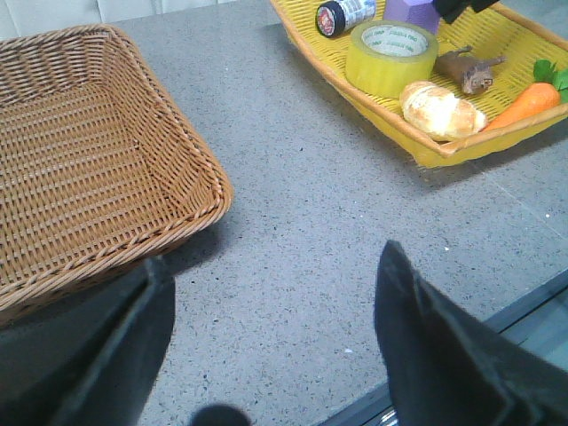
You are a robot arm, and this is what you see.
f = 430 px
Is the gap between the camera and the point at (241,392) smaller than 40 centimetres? yes
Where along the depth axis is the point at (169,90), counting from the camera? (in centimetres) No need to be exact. 55 centimetres
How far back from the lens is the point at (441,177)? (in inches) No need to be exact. 18 inches
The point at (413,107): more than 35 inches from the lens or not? no
